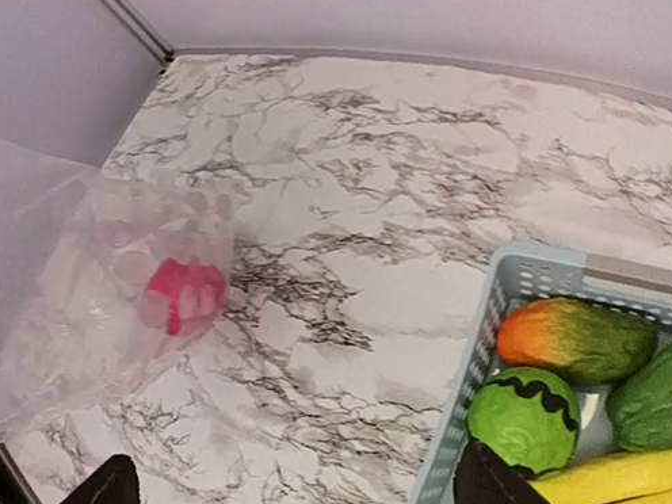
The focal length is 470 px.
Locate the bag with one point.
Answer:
(71,289)

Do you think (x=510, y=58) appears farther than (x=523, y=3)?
Yes

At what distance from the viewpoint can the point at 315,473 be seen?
37.2 cm

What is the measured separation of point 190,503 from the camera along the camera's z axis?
0.40 meters

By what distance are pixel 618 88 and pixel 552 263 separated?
254 millimetres

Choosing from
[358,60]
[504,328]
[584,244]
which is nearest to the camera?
[504,328]

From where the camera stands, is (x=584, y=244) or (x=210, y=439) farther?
(x=210, y=439)

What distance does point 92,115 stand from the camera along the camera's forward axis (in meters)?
0.73

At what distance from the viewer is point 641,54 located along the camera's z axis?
366 mm

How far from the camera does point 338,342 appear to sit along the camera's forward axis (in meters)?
0.42

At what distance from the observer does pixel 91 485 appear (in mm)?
74

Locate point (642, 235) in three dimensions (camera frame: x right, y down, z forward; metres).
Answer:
(0.265, -0.013, 0.344)

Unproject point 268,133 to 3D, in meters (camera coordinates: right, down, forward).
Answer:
(-0.082, -0.147, 0.562)

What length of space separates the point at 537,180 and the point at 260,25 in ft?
1.48

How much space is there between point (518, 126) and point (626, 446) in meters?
0.31

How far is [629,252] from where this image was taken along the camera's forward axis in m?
0.34

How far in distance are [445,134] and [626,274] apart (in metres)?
0.25

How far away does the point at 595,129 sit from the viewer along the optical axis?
0.40m
